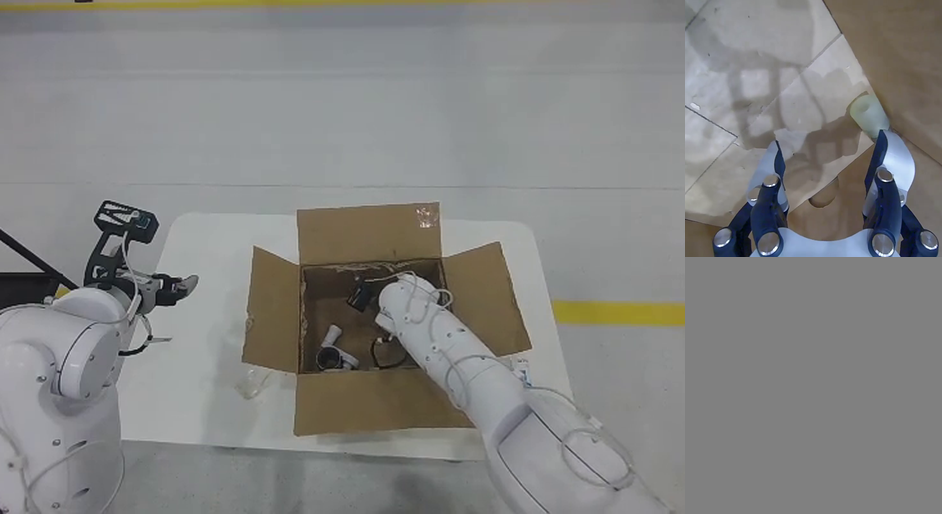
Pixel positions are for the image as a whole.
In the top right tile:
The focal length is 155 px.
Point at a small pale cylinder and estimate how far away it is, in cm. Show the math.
Position in the image: (866, 112)
Endpoints: (858, 125), (882, 107)
Size in pixels = sqrt((882 - 858)^2 + (125 - 107)^2) = 30 px
Actual size: about 2.5 cm
Depth = focal length * actual size / size in pixels = 155 * 2.5 / 30 = 12.9 cm
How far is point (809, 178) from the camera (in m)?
0.174
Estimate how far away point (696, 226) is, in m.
0.154
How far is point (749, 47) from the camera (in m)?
0.091
